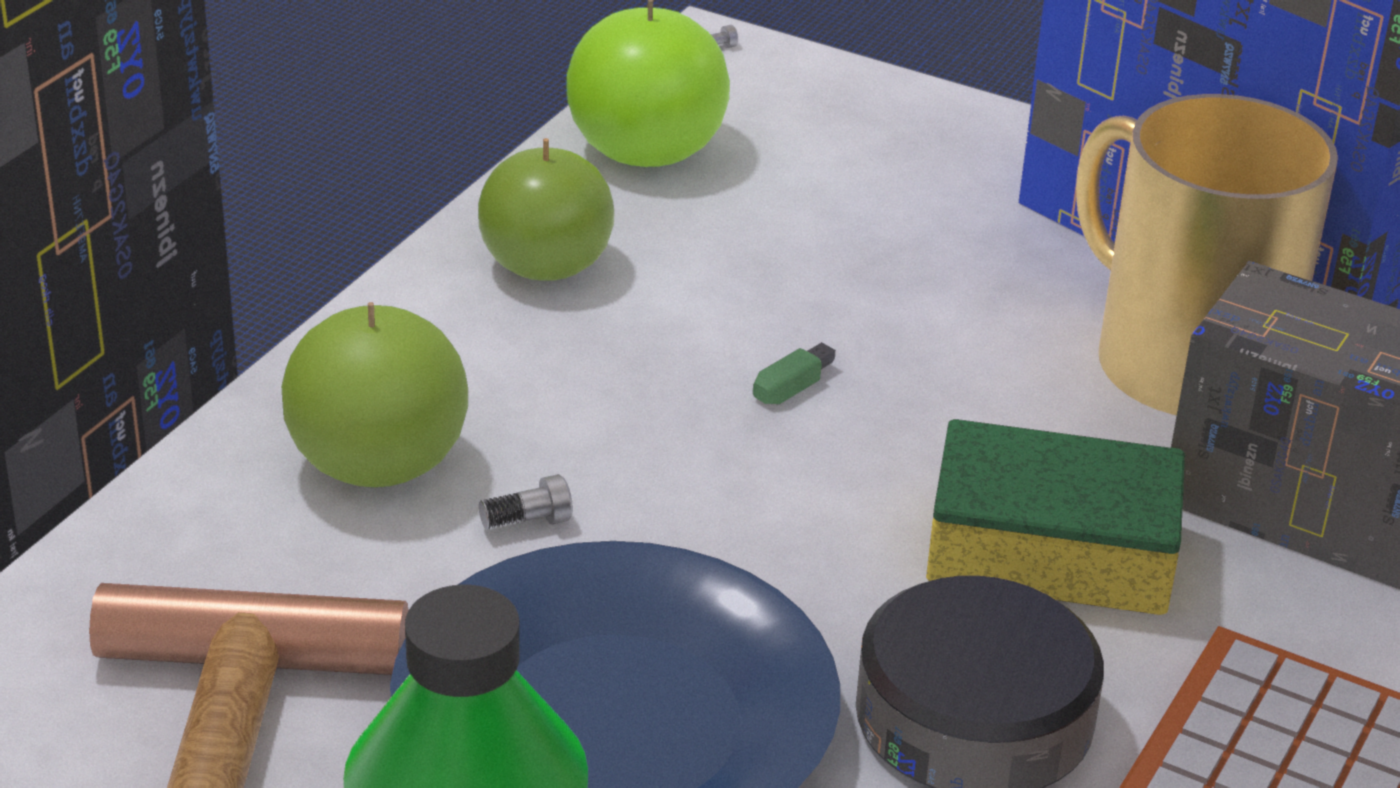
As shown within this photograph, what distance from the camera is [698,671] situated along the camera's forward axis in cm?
92.2

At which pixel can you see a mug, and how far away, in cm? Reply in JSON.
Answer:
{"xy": [1196, 225], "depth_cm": 101.2}

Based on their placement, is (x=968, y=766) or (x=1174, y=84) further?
(x=1174, y=84)

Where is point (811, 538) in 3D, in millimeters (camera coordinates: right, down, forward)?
(43, 56, 992)

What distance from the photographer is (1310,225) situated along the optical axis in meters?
1.02

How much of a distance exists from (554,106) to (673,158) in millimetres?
1882

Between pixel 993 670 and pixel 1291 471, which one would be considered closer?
pixel 993 670

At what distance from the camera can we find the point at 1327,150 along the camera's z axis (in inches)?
40.72

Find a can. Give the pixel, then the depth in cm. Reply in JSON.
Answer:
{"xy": [978, 684], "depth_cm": 87.7}

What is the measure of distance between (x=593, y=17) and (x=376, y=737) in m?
2.61

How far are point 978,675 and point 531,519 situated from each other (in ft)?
0.65

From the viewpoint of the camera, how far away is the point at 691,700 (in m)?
0.91

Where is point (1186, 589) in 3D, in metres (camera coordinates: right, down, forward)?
(0.185, 0.075, 0.975)

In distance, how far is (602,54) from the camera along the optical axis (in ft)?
3.84

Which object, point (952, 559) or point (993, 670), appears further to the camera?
point (952, 559)

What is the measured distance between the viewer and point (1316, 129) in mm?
1045

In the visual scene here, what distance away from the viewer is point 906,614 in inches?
35.61

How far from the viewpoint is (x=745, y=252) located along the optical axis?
1154 mm

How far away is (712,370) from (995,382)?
0.12 meters
